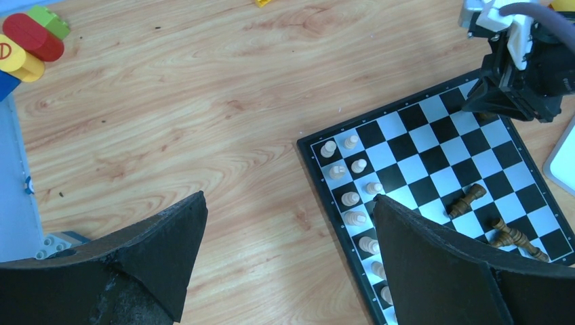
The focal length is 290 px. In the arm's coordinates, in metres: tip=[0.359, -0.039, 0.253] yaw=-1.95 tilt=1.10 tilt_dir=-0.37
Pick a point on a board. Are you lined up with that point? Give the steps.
Board: at (434, 135)
Where the gripper would land if lowered vertically: (293, 217)
Offset right in the image ≈ 0.188 m
Offset up in the image ≈ 0.108 m
Image right, in the arm's axes = (cos(yaw), sin(yaw)) = (cos(-1.95), sin(-1.95)) = (-0.370, -0.929)
Image up, in the arm's axes = (-sin(yaw), cos(yaw)) = (0.929, -0.370)
Move = offset right · image right + offset up · image up = 0.188 · (-0.370, -0.929) + 0.108 · (0.929, -0.370) = (0.031, -0.215) m
Target = tip + move = (0.359, -0.039) + (0.031, -0.215) = (0.390, -0.254) m
Length of the move = √(0.031² + (-0.215)²) = 0.217 m
Lined up (within 0.02 m)? 0.217 ≥ 0.02, so no
